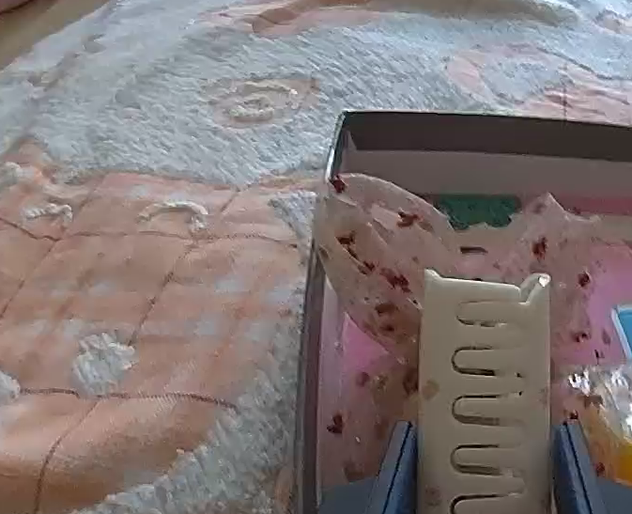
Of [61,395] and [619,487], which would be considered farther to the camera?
[61,395]

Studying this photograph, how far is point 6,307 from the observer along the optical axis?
0.715 ft

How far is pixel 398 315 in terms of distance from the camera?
5.83 inches

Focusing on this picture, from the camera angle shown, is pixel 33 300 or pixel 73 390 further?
pixel 33 300

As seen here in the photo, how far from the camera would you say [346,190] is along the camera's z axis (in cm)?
15.3

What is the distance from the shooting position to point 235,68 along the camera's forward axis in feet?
1.17

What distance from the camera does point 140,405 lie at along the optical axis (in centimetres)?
17.5

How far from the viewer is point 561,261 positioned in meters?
0.14

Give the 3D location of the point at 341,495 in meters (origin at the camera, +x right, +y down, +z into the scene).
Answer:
(0.003, 0.041, 0.095)

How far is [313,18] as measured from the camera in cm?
40.7

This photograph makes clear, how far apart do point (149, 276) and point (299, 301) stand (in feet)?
0.21

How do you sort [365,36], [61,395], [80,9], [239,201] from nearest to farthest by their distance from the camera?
[61,395] → [239,201] → [365,36] → [80,9]

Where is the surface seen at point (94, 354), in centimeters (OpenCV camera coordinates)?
(-8.1, 3.2, 19.5)

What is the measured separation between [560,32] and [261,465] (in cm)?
37.6

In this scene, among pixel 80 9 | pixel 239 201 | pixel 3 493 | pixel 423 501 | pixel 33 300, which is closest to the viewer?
pixel 423 501

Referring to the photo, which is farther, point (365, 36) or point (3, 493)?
point (365, 36)

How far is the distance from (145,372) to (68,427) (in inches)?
1.29

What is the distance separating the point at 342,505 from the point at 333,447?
3.9cm

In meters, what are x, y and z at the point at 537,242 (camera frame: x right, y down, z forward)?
(0.057, -0.004, 0.143)

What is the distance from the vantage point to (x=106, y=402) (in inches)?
6.96

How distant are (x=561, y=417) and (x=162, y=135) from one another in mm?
245

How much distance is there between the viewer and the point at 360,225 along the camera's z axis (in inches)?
5.93

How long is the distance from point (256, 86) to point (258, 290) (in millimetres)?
171
